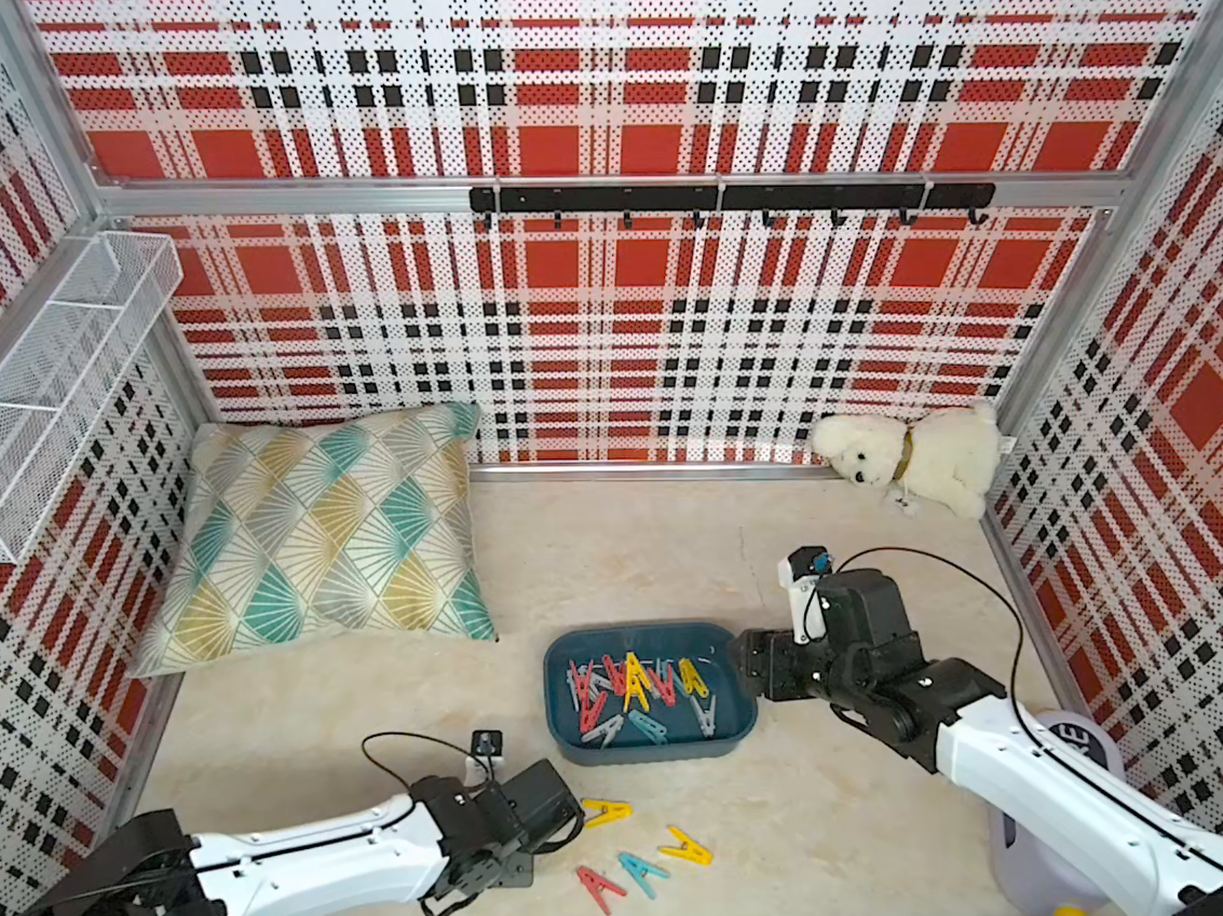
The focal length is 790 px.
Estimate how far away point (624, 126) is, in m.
0.876
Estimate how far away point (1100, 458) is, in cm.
100.4
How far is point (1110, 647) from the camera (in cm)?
99.6
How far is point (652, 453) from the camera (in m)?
1.282
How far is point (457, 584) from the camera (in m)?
0.948
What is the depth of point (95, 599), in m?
0.941
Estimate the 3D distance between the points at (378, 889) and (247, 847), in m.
0.105
